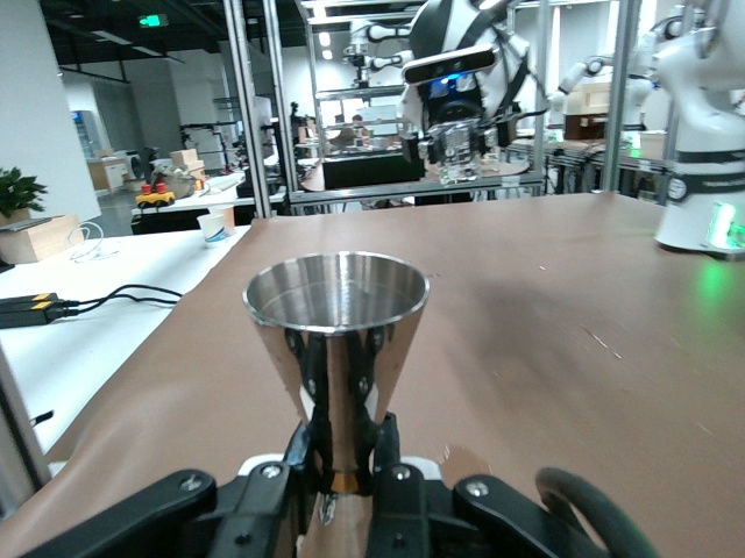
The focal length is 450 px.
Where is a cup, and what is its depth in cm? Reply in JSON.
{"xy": [213, 221], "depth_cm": 123.2}
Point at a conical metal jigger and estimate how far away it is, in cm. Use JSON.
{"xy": [338, 316], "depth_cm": 13.1}
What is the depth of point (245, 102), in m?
1.358
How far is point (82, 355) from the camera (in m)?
0.663
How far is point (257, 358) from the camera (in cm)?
59.9
